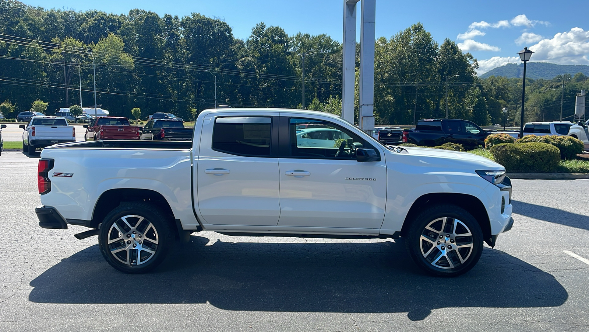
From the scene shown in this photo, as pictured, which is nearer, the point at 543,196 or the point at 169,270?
the point at 169,270

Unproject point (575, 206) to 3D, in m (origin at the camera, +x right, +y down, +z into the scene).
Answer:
(5.89, 0.85, 9.35)

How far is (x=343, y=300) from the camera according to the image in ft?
14.5

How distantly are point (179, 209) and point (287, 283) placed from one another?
1.46 meters

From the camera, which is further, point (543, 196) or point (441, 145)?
point (441, 145)

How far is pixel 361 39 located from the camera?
42.7ft

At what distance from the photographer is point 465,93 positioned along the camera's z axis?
72.1m

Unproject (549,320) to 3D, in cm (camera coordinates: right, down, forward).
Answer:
(229, 138, 400)

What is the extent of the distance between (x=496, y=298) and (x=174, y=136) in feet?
58.8

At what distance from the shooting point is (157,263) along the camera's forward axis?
5074mm

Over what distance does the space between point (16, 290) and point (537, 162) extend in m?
14.7

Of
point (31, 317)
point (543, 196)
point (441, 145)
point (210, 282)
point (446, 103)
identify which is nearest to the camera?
point (31, 317)

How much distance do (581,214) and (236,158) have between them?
719cm

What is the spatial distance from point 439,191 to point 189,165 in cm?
278

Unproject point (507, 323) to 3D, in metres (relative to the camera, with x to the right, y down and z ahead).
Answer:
(1.88, 1.39, 3.94)

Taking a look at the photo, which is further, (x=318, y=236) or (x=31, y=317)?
(x=318, y=236)

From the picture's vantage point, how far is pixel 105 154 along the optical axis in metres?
5.07

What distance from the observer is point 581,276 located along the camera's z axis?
514cm

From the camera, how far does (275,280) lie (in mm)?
4977

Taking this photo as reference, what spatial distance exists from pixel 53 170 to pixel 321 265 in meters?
3.32

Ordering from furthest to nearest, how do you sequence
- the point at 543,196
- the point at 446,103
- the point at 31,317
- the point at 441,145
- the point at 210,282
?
the point at 446,103, the point at 441,145, the point at 543,196, the point at 210,282, the point at 31,317

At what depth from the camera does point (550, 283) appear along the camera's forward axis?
194 inches

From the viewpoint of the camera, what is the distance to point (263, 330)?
149 inches
